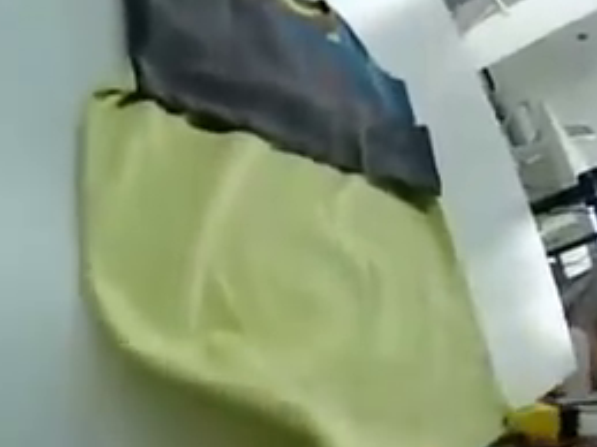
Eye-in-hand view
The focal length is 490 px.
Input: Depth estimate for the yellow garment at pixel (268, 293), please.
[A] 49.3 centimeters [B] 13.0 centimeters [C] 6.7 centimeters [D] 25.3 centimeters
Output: D
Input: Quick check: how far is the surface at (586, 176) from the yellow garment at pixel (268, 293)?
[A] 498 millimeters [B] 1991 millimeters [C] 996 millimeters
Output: C
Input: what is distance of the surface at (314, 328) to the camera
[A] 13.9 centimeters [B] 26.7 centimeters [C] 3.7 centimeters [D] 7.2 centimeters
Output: B
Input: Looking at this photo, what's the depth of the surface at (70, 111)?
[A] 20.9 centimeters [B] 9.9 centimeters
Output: A
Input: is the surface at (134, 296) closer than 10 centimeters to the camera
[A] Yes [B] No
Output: B
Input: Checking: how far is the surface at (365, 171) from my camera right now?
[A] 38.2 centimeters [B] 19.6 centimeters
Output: A
